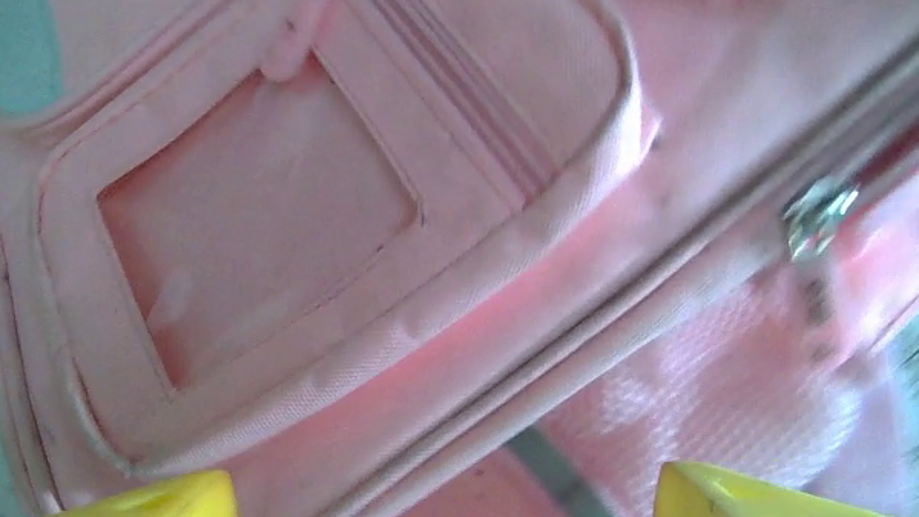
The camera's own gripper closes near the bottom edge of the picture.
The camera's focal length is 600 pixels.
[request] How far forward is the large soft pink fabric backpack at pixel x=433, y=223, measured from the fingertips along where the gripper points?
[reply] 0.06 m
